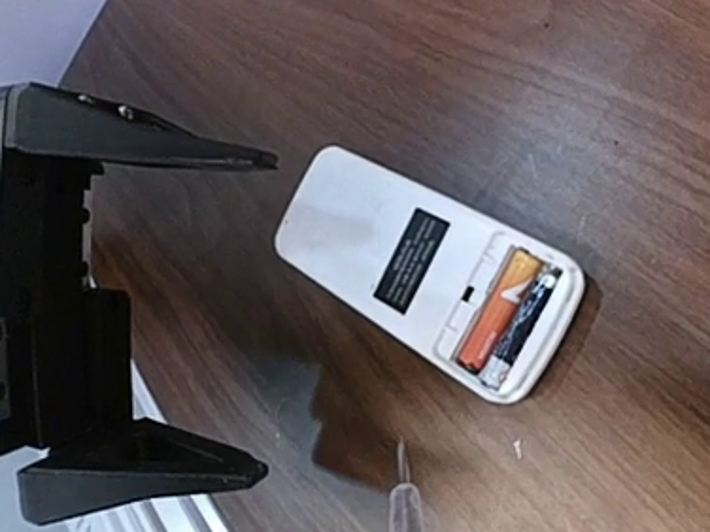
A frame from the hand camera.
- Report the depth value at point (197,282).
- approximately 337 mm
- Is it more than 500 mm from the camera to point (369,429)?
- no
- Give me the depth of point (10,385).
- approximately 194 mm
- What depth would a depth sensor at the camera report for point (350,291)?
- approximately 246 mm
